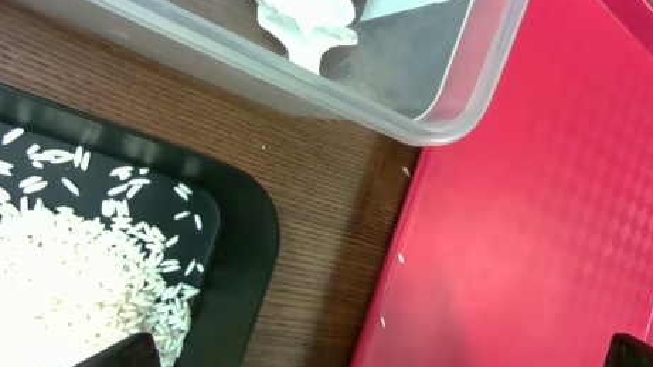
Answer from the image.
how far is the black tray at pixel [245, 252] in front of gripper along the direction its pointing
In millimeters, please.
Approx. 68 mm
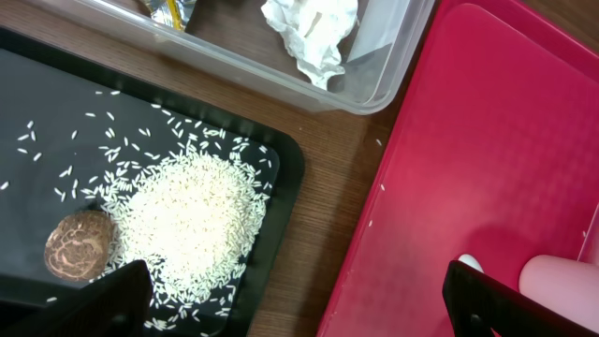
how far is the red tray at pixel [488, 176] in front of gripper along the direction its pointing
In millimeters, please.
Approx. 200 mm
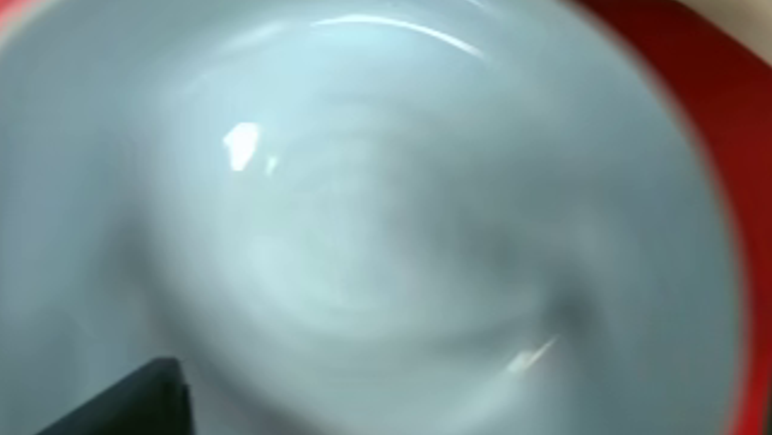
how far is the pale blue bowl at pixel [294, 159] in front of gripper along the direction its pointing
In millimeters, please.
Approx. 55 mm
